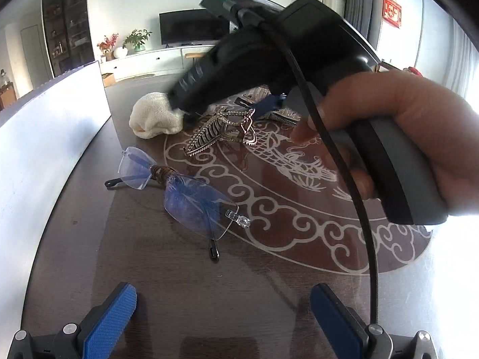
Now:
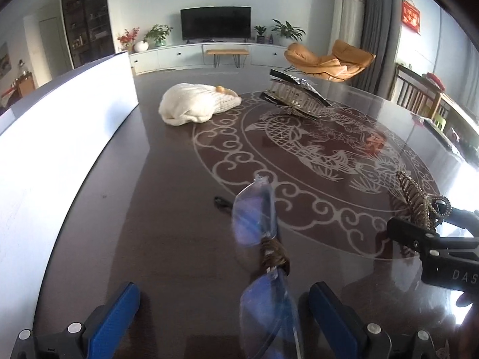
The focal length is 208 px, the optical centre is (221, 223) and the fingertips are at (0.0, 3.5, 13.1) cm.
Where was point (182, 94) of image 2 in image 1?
[152, 105]
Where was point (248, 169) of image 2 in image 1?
[222, 185]
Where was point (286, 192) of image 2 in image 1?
[264, 209]
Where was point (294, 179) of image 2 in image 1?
[272, 193]
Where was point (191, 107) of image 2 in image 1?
[161, 118]
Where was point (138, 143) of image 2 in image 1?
[110, 159]
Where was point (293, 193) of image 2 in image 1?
[272, 209]
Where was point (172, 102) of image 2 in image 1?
[141, 113]
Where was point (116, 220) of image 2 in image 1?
[93, 239]
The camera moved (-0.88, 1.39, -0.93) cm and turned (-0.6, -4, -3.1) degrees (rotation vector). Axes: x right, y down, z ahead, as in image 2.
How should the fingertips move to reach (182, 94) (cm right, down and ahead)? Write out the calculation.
Same point in image 1: (152, 105)
Lens distortion: too large to triangulate
Depth ≈ 19.3 cm
Right of the camera ≈ -4.2 cm
Down from the camera ≈ -14.0 cm
From the fingertips = (right, down, depth) - fingertips = (-4.2, -14.0, 19.3) - (0.0, 3.5, 13.1) = (-4.2, -17.5, 6.2) cm
Would closing now pinch that exact spot? no
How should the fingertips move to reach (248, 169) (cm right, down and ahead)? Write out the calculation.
Same point in image 1: (222, 185)
Lens distortion: small
Without the rotation = (222, 185) rotated by (0.6, 4, 3.1) degrees = (239, 183)
Shift in y = 183 - 169 = 14 px
Pixels from centre = 183 - 223 = -40 px
Depth = (focal length * move down - pixels from centre * move ahead) / shift = (208 * 1.39 - (-40) * (-0.93)) / 14 = (289.12 - 37.2) / 14 = 251.92 / 14 = 18.0 cm
Right of the camera = (x - centre x) * depth / focal length = (248 - 221) * 18.0 / 208 = 2.3 cm
Down from the camera = (y - centre y) * depth / focal length = (169 - 223) * 18.0 / 208 = -4.7 cm
From the fingertips = (right, down, depth) - fingertips = (2.3, -4.7, 18.0) - (0.0, 3.5, 13.1) = (2.3, -8.2, 4.9) cm
Would closing now pinch that exact spot? no
